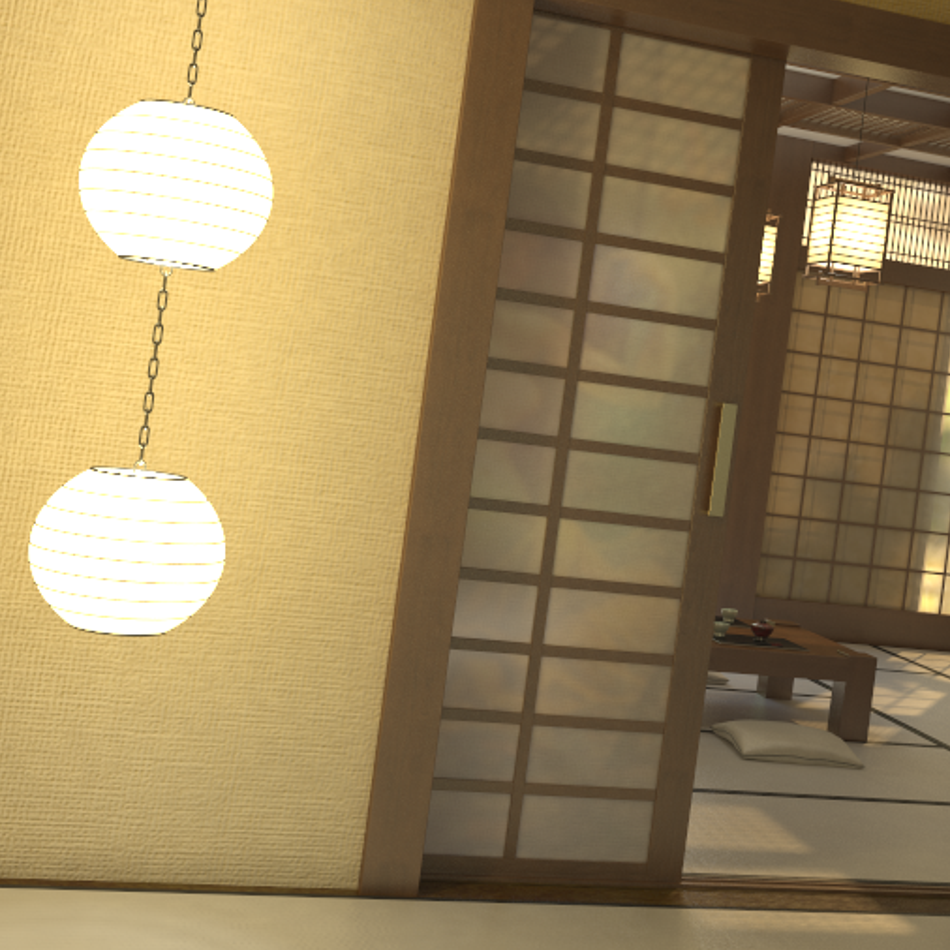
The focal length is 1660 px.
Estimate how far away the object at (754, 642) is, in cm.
697.2
